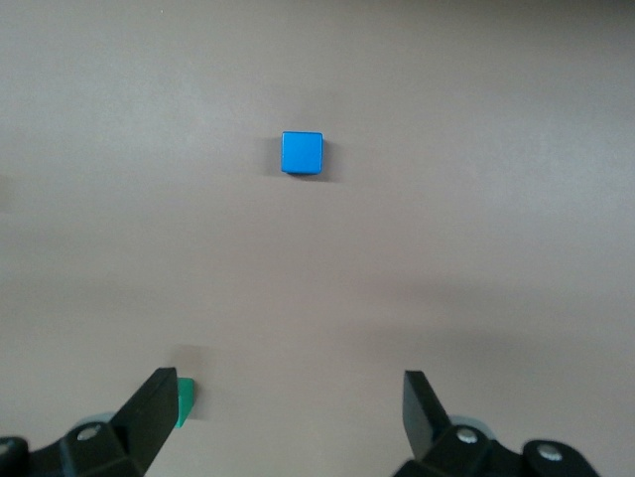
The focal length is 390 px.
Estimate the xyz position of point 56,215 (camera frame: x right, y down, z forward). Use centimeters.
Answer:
(-37.4, -3.5, 54.0)

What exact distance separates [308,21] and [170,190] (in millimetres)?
293

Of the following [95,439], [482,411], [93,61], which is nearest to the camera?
[95,439]

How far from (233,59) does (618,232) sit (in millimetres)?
591

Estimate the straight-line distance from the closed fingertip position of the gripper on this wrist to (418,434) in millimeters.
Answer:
56

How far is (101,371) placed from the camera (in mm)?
576

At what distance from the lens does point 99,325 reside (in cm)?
56.5

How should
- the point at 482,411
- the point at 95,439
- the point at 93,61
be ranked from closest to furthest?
the point at 95,439 < the point at 93,61 < the point at 482,411

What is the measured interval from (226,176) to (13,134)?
0.975 feet

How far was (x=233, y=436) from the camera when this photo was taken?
59.5cm

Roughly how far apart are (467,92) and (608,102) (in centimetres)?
19.4

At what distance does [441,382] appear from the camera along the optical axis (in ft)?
1.909

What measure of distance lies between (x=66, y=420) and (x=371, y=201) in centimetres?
57.4

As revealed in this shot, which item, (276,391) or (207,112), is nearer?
(207,112)

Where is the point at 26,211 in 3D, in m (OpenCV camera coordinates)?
(-0.416, -0.041, 0.538)

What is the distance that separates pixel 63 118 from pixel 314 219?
14.48 inches

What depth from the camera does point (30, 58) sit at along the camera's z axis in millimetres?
507

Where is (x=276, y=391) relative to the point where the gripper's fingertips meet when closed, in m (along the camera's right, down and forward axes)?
(-0.056, 0.170, 0.419)

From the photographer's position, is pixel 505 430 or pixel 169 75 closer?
pixel 169 75

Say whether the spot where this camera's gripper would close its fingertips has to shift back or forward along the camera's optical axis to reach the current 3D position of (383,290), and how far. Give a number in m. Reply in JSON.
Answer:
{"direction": "forward", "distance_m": 0.395}

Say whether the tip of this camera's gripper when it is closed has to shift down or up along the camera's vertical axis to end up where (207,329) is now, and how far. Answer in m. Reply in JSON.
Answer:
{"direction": "down", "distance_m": 0.072}

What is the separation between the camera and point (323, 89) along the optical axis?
515 mm

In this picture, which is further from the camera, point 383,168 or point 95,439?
point 383,168

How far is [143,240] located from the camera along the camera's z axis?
546 mm

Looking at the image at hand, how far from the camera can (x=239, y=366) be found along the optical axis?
576 millimetres

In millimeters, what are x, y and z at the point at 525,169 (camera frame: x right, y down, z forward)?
(286, -98, 532)

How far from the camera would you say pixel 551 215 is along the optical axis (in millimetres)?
542
